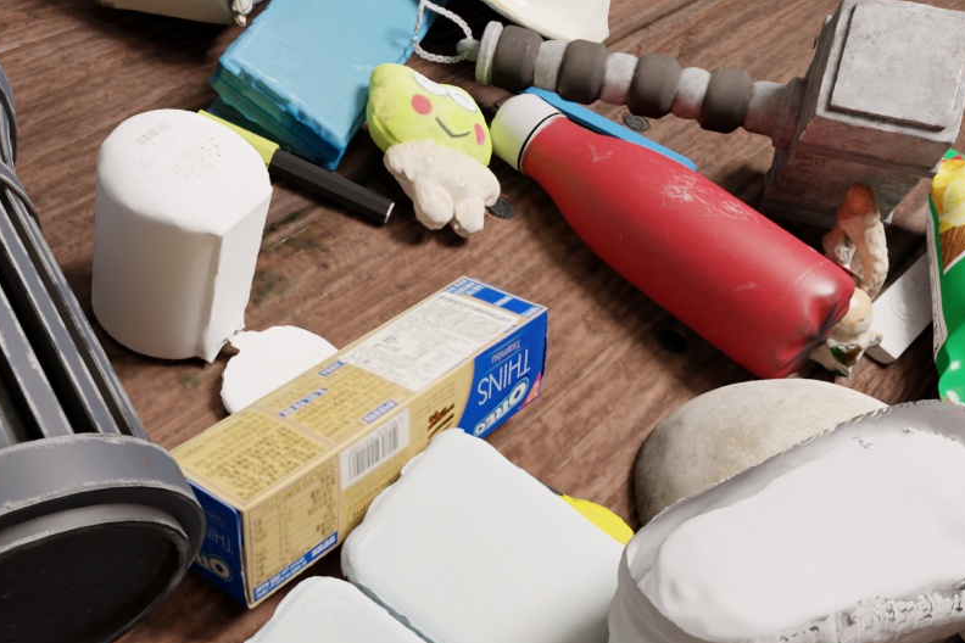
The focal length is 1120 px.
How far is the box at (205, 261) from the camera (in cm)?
52.0
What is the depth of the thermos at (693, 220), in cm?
65.9
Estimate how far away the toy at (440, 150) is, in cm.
66.5
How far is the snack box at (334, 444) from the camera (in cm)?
50.8
